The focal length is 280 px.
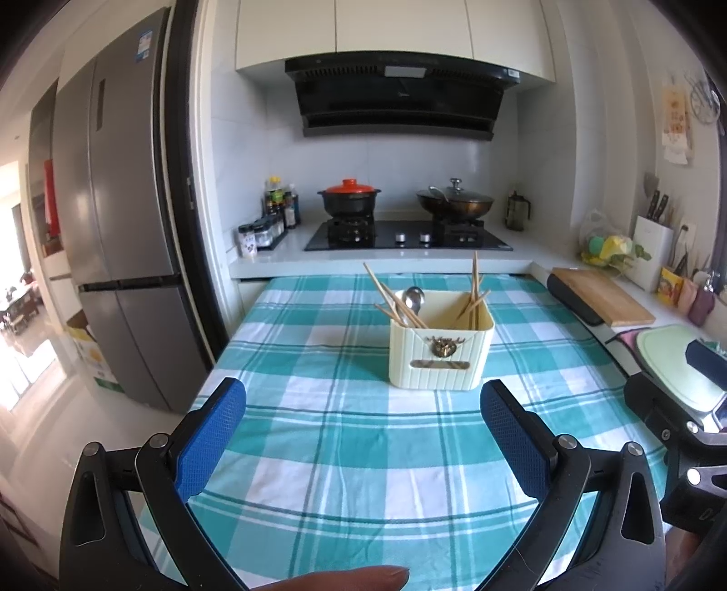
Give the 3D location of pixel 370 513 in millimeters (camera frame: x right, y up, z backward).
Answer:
(11, -253, -267)

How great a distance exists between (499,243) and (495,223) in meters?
0.414

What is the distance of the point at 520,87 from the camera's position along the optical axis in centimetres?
88.3

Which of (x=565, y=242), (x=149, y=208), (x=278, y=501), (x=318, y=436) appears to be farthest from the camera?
(x=565, y=242)

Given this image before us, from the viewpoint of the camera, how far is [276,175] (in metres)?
1.246

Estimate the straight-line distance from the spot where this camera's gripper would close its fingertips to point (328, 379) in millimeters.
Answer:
372

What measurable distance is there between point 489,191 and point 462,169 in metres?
0.180

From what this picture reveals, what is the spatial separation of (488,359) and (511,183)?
1150mm

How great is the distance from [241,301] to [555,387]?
953 millimetres

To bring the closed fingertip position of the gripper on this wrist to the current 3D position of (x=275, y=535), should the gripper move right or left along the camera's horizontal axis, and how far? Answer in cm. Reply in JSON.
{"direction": "left", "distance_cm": 10.1}

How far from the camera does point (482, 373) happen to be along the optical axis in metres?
0.473

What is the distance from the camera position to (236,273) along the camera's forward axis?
0.877 m

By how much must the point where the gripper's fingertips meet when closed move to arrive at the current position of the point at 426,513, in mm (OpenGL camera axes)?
(78, -220, -130)

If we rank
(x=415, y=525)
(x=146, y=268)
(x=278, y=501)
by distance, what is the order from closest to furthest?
(x=415, y=525) → (x=278, y=501) → (x=146, y=268)

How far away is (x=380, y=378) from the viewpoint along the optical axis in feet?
1.581

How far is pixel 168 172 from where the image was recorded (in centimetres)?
63.7

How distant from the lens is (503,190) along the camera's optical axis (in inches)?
48.89

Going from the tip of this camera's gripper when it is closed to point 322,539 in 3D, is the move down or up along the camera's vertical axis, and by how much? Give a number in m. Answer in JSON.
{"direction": "down", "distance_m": 0.238}

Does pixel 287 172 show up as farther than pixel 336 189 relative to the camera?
Yes

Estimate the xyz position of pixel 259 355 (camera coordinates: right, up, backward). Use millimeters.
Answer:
(-209, -111, -541)

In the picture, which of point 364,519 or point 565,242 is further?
point 565,242

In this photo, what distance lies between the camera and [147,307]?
0.879 meters

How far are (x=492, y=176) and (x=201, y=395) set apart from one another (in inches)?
58.22

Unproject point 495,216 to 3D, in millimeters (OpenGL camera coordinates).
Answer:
(700, 443, -1310)

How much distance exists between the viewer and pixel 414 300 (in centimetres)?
50.0

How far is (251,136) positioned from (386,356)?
103.7cm

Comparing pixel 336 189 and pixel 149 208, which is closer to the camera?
pixel 149 208
